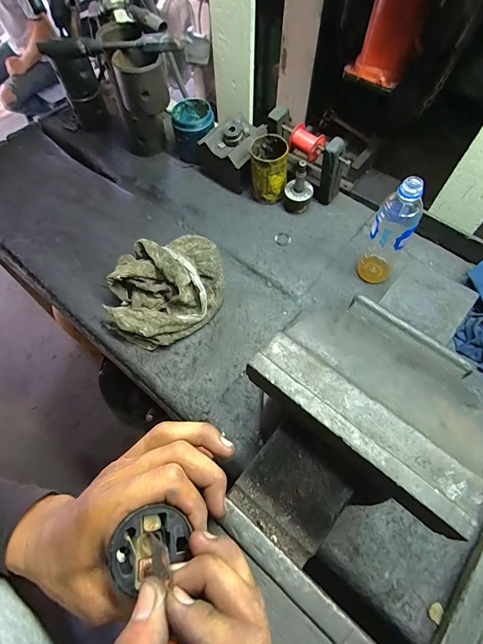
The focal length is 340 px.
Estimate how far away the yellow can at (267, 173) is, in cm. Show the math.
Endpoints: (269, 133), (269, 204)
Physical size ≈ 14.7 cm
Size in the image = 204 - 133 = 71 px
Depth = focal length * physical size / size in the image = 340 * 14.7 / 71 = 70.4 cm
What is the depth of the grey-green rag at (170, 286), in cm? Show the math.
Endpoints: (102, 305), (221, 305)
Physical size ≈ 21.5 cm
Size in the image = 221 - 102 = 119 px
Depth = focal length * physical size / size in the image = 340 * 21.5 / 119 = 61.4 cm
